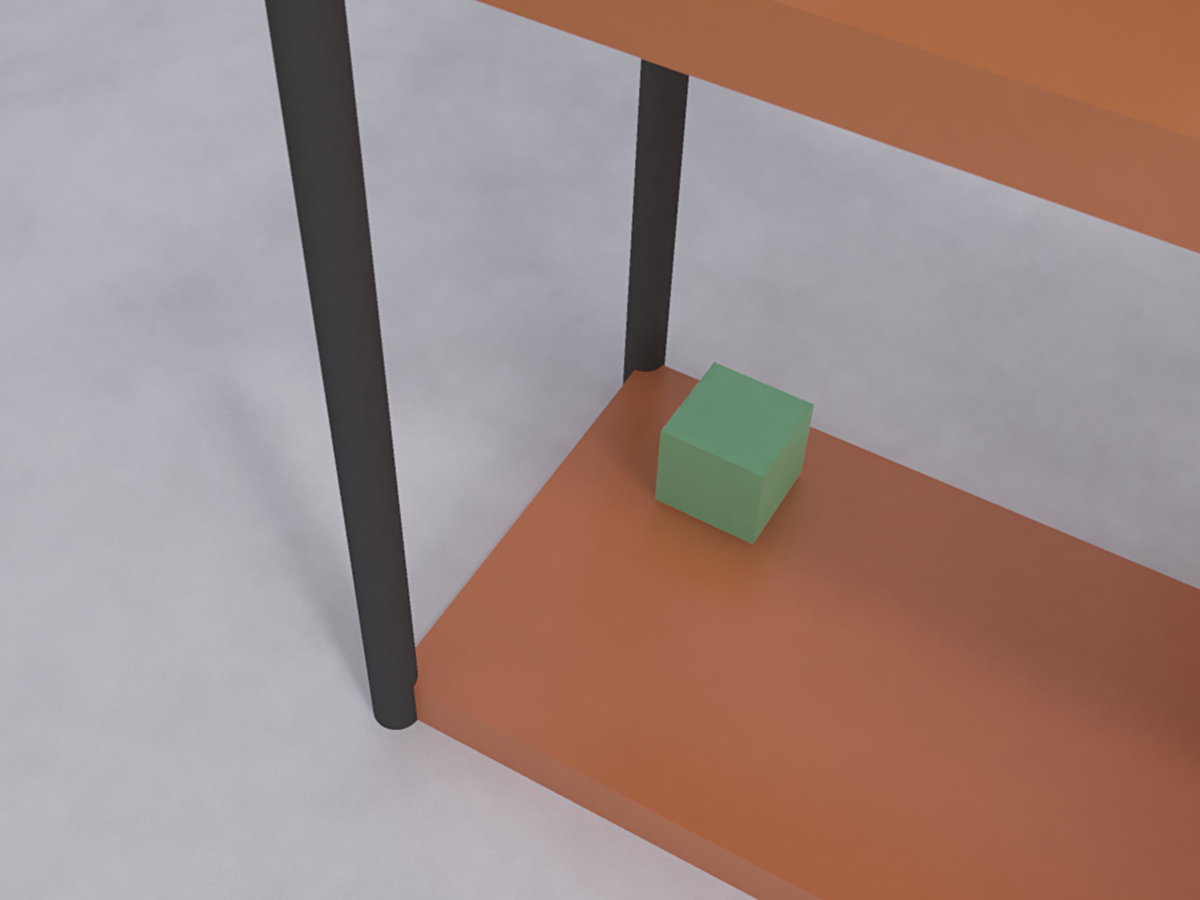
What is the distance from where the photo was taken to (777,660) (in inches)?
17.97

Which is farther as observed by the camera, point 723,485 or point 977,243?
point 977,243

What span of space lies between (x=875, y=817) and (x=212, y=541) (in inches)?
9.00

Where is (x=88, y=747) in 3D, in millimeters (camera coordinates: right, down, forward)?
(-150, 87, 451)

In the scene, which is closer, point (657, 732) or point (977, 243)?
point (657, 732)

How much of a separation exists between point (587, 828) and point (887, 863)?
0.277 feet

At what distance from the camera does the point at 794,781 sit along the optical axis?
1.410 feet

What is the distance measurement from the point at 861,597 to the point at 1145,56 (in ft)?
0.88

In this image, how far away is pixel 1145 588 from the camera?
1.568 ft

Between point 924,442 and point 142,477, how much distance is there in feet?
0.88

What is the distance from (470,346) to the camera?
0.57m

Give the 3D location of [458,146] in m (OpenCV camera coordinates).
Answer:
(-0.059, -0.127, 0.645)

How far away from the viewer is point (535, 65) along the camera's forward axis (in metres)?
0.69

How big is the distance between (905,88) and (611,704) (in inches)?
9.98

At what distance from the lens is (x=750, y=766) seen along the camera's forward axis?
0.43 m

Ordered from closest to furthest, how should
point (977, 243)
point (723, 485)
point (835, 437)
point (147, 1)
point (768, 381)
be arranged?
point (723, 485) → point (835, 437) → point (768, 381) → point (977, 243) → point (147, 1)

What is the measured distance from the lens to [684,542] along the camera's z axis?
48.5 cm

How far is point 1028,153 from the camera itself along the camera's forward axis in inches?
8.91

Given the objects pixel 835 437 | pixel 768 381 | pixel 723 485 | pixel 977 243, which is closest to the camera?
pixel 723 485

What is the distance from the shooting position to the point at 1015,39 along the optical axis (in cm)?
22.6

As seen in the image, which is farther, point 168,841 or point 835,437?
point 835,437

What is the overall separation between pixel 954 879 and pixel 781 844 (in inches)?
1.83

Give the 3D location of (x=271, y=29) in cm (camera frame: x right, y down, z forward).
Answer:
(-6.0, -7.7, 28.2)
